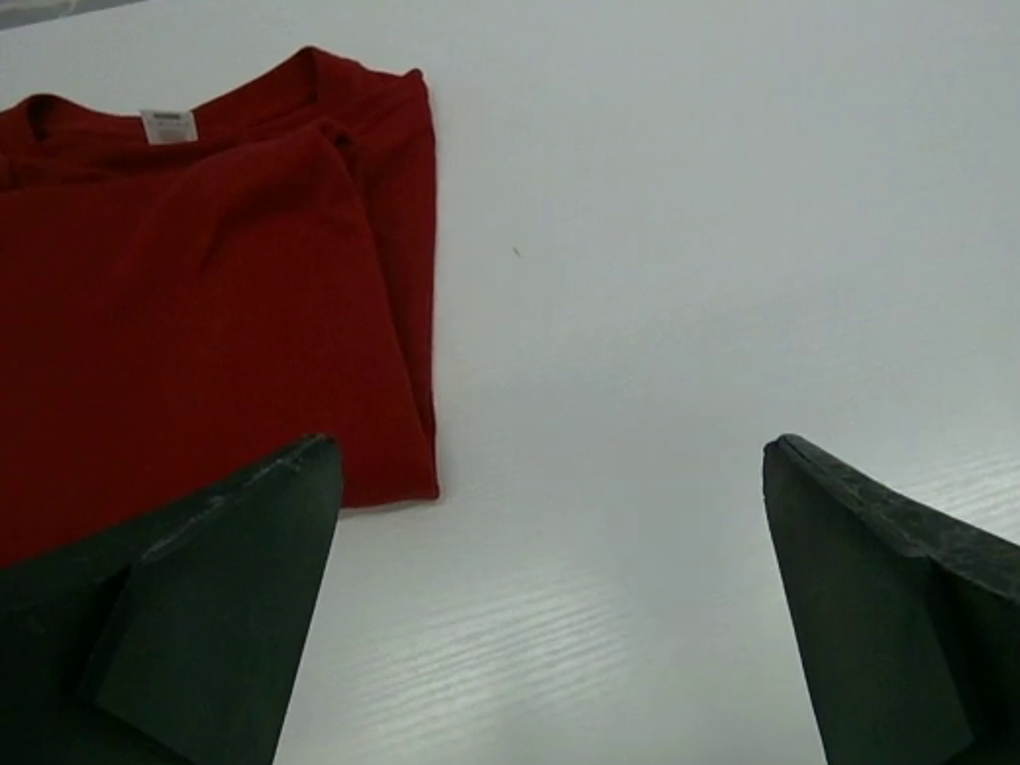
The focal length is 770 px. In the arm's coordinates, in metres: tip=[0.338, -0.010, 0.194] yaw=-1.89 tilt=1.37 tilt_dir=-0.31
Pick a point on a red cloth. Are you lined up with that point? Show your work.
Red cloth: pixel (171, 310)
Going straight down, the gripper lands at: (586, 611)
Offset right in the picture ≈ -0.188 m
Offset up in the picture ≈ 0.130 m
Picture right, in the arm's axes = (cos(yaw), sin(yaw)) = (cos(-1.89), sin(-1.89)) = (-0.314, -0.949)
Picture up, in the arm's axes = (-sin(yaw), cos(yaw)) = (0.949, -0.314)
Move = offset right × picture right + offset up × picture up = -0.188 × (-0.314, -0.949) + 0.130 × (0.949, -0.314) = (0.182, 0.138) m
Goal = tip + move = (0.338, -0.010) + (0.182, 0.138) = (0.520, 0.128) m
Distance to move = √(0.182² + 0.138²) = 0.228 m
Lined up (within 0.02 m)? 0.228 ≥ 0.02, so no
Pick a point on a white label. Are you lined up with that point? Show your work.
White label: pixel (167, 128)
Going straight down, the gripper lands at: (586, 611)
Offset right in the picture ≈ -0.222 m
Offset up in the picture ≈ 0.247 m
Picture right, in the arm's axes = (cos(yaw), sin(yaw)) = (cos(-1.89), sin(-1.89)) = (-0.314, -0.949)
Picture up, in the arm's axes = (-sin(yaw), cos(yaw)) = (0.949, -0.314)
Move = offset right × picture right + offset up × picture up = -0.222 × (-0.314, -0.949) + 0.247 × (0.949, -0.314) = (0.304, 0.133) m
Goal = tip + move = (0.338, -0.010) + (0.304, 0.133) = (0.642, 0.123) m
Distance to move = √(0.304² + 0.133²) = 0.332 m
Lined up (within 0.02 m)? 0.332 ≥ 0.02, so no
